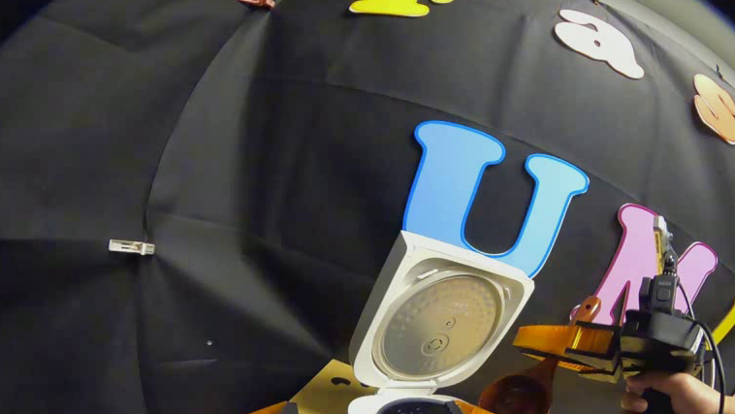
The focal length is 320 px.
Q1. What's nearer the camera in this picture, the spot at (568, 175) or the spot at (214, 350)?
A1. Pretty sure it's the spot at (568, 175).

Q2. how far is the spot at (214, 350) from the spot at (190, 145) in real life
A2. About 21.1 inches.

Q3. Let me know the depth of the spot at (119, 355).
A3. 16.0 inches, roughly.

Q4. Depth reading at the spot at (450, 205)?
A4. Estimated at 21.3 inches.

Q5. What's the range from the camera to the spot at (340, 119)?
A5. Roughly 23.2 inches.

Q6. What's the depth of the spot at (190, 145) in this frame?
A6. 22.0 inches.

